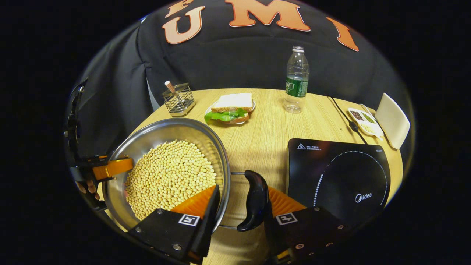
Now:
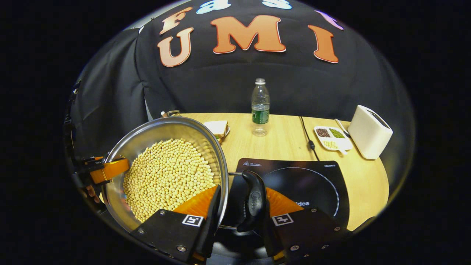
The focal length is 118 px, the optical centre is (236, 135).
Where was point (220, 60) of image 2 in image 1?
[238, 34]
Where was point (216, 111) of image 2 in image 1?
[231, 87]
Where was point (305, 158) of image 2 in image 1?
[350, 140]
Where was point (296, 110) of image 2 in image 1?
[321, 91]
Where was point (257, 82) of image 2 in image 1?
[294, 49]
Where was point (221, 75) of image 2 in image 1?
[238, 47]
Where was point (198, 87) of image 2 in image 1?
[210, 61]
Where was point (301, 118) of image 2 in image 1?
[331, 98]
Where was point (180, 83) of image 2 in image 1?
[189, 58]
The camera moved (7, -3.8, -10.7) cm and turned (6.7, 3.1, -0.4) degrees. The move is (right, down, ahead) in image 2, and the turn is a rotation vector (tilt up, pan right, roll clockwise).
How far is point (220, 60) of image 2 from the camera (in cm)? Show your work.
Match in image 1: (238, 34)
Lens distortion: too large to triangulate
Depth by eye ≈ 46.7 cm
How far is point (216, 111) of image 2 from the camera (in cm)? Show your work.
Match in image 1: (231, 87)
Lens distortion: too large to triangulate
Depth by eye ≈ 71.2 cm
